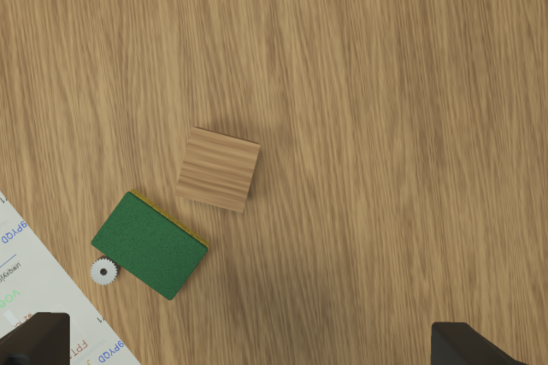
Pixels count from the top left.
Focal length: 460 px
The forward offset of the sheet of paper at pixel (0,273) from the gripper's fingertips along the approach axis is 12.2 inches.
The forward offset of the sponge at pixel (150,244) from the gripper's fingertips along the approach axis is 11.4 inches.
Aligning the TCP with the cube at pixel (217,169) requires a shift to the left.
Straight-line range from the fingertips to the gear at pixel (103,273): 13.4 inches.
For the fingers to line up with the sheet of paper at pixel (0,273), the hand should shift 9.2 inches left.
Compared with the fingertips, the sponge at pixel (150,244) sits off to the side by 3.5 inches left.
